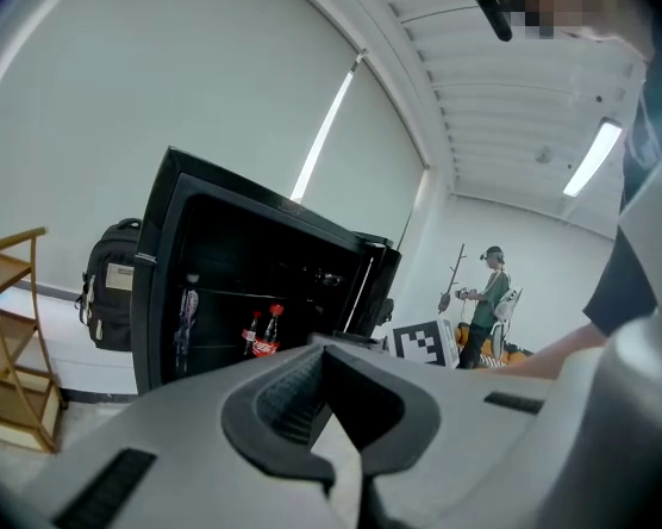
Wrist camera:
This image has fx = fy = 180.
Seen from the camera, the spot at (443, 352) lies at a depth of 6 inches.
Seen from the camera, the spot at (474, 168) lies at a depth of 90 inches.
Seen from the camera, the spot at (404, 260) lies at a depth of 95 inches.
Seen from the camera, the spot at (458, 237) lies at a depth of 114 inches.
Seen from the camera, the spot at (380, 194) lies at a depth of 67 inches.
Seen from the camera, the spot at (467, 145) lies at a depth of 75 inches.
